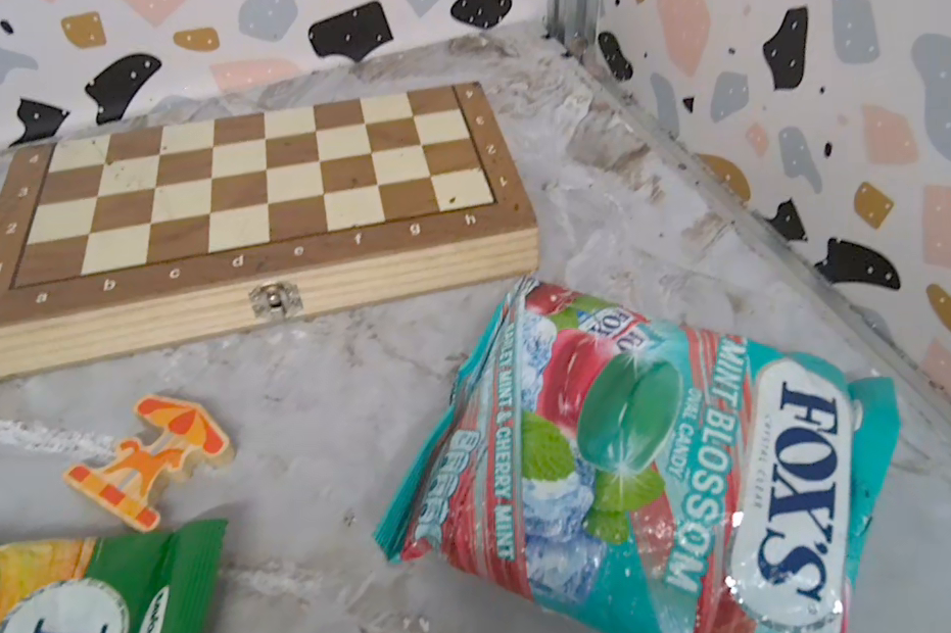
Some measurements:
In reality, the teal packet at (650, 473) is 0.140 m wide.
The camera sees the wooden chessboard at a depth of 0.306 m.
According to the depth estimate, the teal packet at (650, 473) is 0.218 m from the camera.
